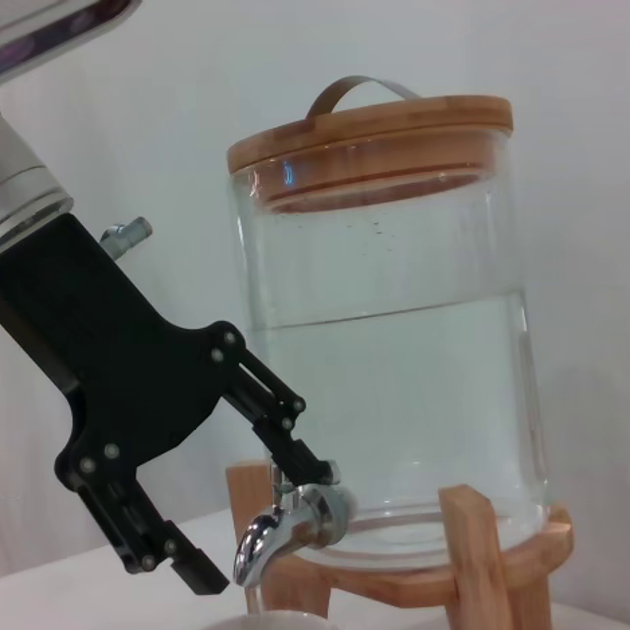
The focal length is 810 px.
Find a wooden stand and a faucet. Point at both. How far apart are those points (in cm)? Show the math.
Wooden stand: pixel (492, 591), depth ≈ 36.2 cm
Faucet: pixel (316, 523), depth ≈ 40.2 cm
Difference in the image plane ≈ 7.9 cm
Depth difference = 40.2 - 36.2 = 4.0 cm
Distance = sqrt(difference in the image plane^2 + depth difference^2) = sqrt(7.9^2 + 4.0^2) = 8.9 cm
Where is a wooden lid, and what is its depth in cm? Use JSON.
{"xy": [325, 126], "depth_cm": 38.2}
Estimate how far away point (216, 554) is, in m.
0.798
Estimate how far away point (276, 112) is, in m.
0.768
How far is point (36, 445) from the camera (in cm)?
151.5
